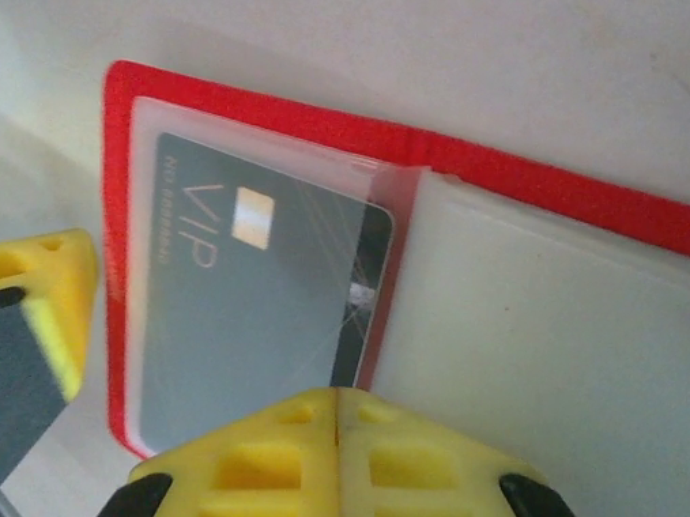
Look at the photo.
**Question:** Please say distance from gripper finger tip until the open red card holder at (x=549, y=176). Round it. Reply in plain English.
**Answer:** Distance from the fingertips to the open red card holder at (x=549, y=176): 2 in.

**Question:** From the fingertips, how would one move along the gripper's axes to arrive at the grey VIP card at (x=255, y=305)? Round it. Use a full sentence.
**Answer:** In the end effector's own frame, reaching the grey VIP card at (x=255, y=305) takes a move of 1 in left, 0 in up and 1 in forward.

